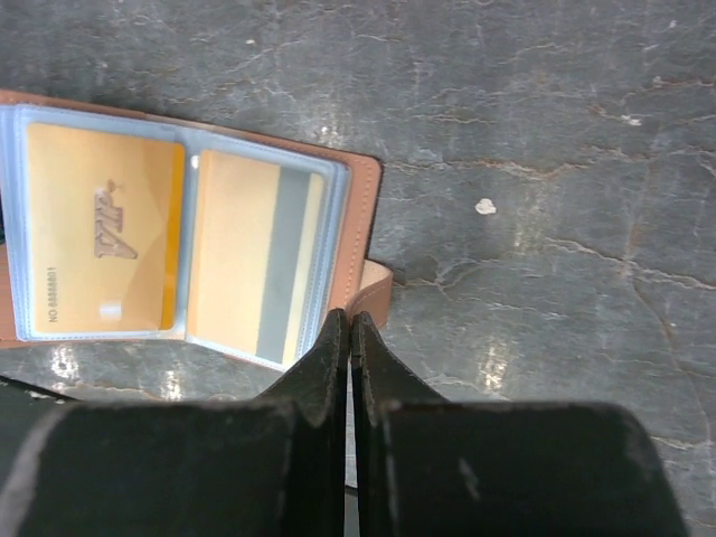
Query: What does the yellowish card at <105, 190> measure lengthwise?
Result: 8.3 centimeters
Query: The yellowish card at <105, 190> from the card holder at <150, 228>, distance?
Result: 2.2 centimeters
